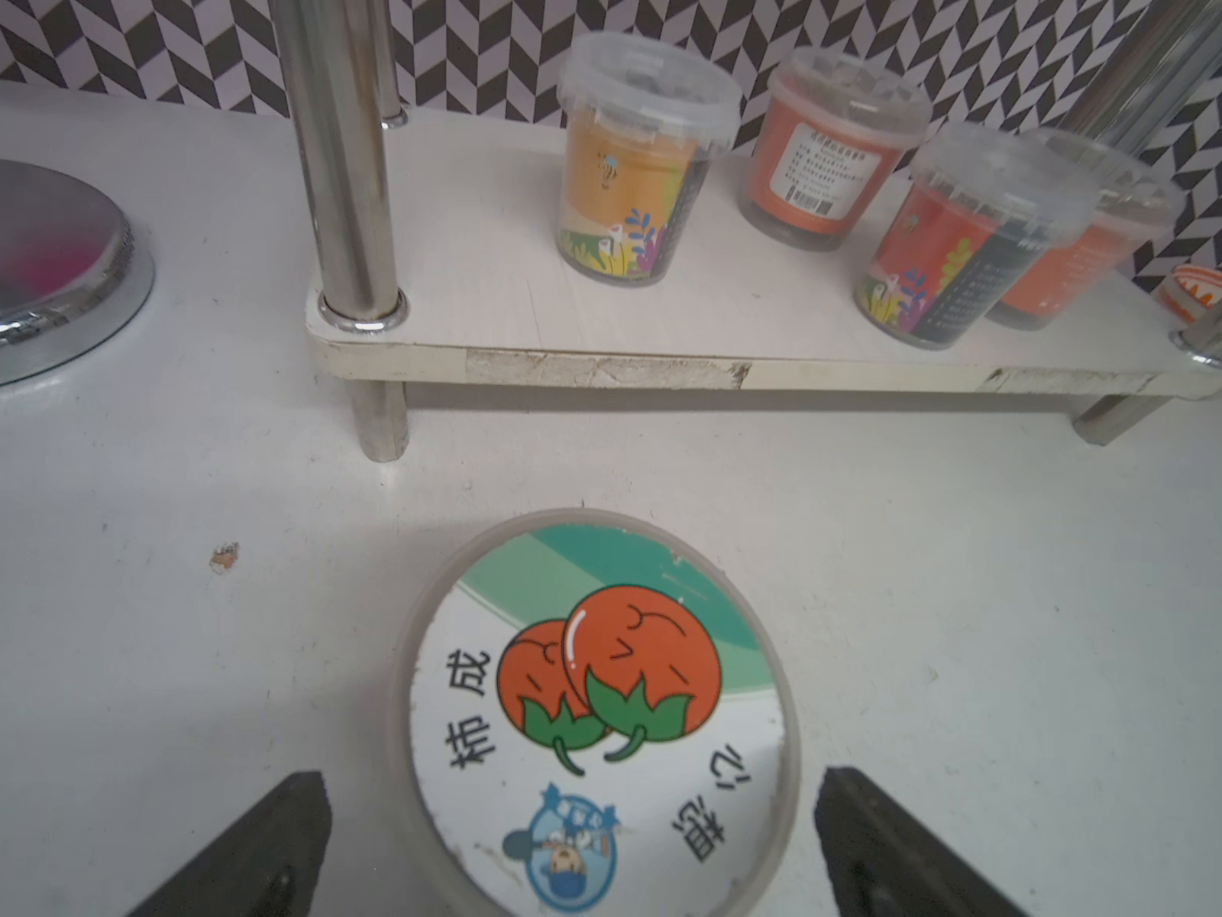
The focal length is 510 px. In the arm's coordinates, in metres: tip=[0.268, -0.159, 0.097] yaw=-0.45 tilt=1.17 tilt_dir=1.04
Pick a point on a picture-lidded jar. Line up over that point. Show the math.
Picture-lidded jar: at (649, 103)
Going straight down, the gripper lands at: (545, 777)
Error right in the image: about 0.027 m
Error up in the image: about 0.184 m
Image right, in the arm's axes = (cos(yaw), sin(yaw)) = (cos(-0.45), sin(-0.45)) = (0.900, -0.435)
Image up, in the arm's axes = (-sin(yaw), cos(yaw)) = (0.435, 0.900)
Move = error right * image right + error up * image up = 0.027 * (0.900, -0.435) + 0.184 * (0.435, 0.900) = (0.104, 0.154) m
New position = tip + move = (0.268, -0.159) + (0.104, 0.154) = (0.372, -0.005) m
Distance to move = sqrt(0.104^2 + 0.154^2) = 0.186 m
Lined up before the move (within 0.02 m)? 0.186 >= 0.02, so no
